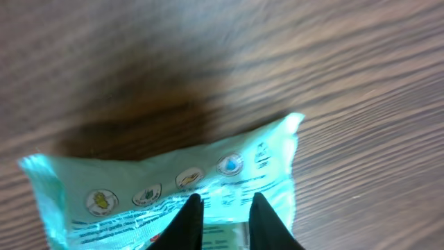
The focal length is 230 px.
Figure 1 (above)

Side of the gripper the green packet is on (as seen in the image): left
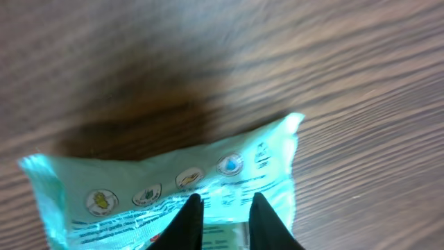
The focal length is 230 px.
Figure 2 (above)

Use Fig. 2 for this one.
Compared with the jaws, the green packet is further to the left in the image.
